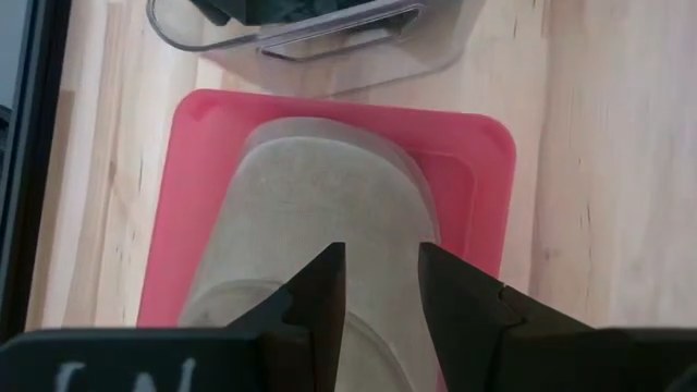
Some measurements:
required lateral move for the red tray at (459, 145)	Right
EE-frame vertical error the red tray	Up 0.009 m
